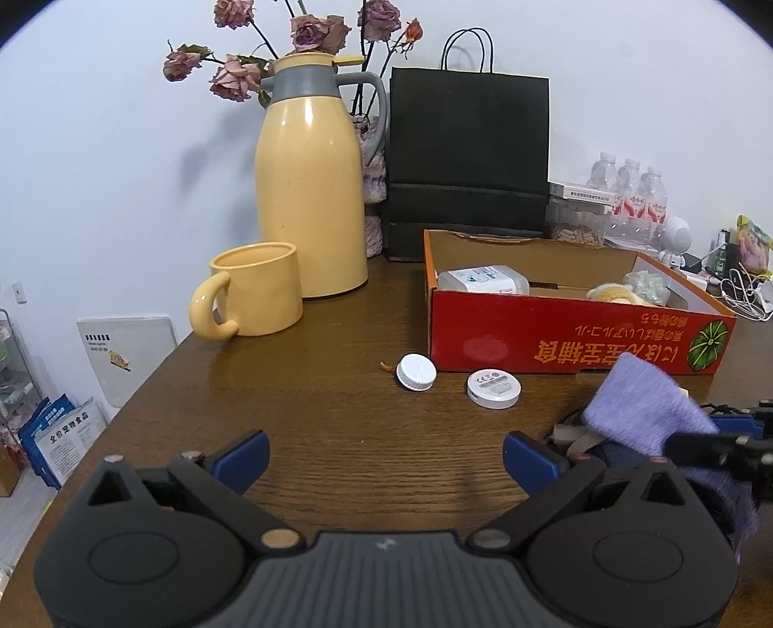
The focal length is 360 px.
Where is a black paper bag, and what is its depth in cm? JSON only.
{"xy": [469, 164], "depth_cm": 48.6}
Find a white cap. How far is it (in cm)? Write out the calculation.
Position in the image: (417, 372)
Edges: (398, 362), (433, 383)
Span in pixels = √((433 − 398)² + (383 − 362)²) = 41 px
Physical span ≈ 3.0 cm
Distance from the camera = focal length × physical span ÷ span in pixels = 360 × 3.0 ÷ 41 = 26.3 cm
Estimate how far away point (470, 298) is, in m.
0.248
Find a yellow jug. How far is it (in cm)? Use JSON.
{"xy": [309, 193], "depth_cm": 36.8}
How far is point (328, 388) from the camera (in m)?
0.270
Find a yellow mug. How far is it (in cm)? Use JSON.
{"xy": [256, 290], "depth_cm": 32.3}
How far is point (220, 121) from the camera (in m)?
0.549
